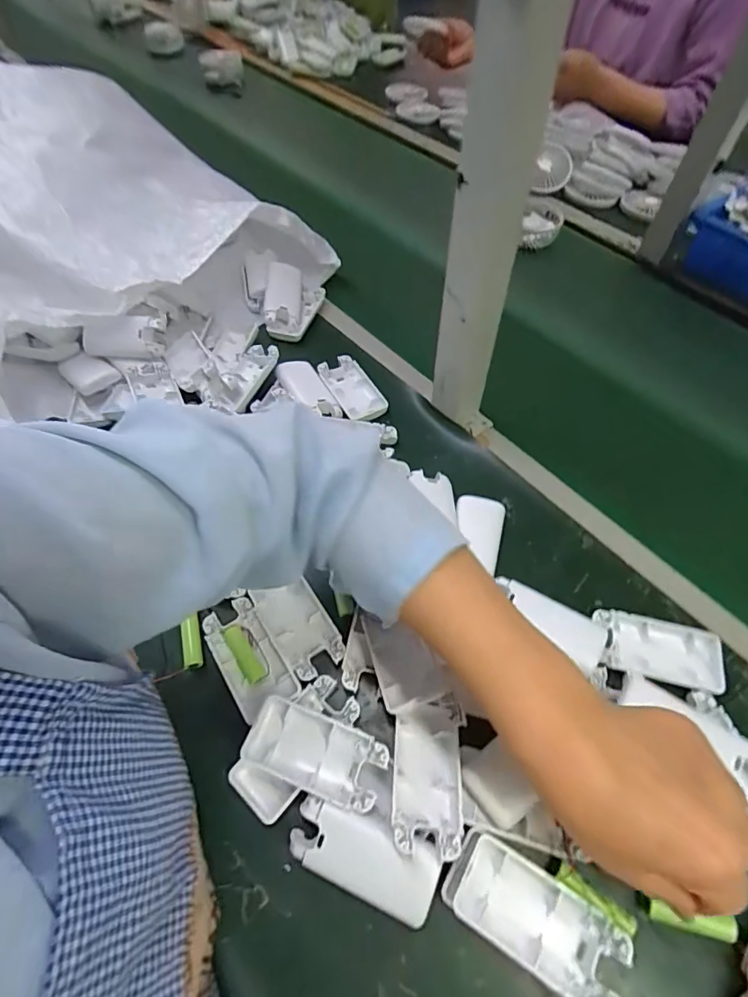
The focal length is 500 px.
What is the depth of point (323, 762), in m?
0.332
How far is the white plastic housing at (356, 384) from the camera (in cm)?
54.7
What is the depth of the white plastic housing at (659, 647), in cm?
39.0
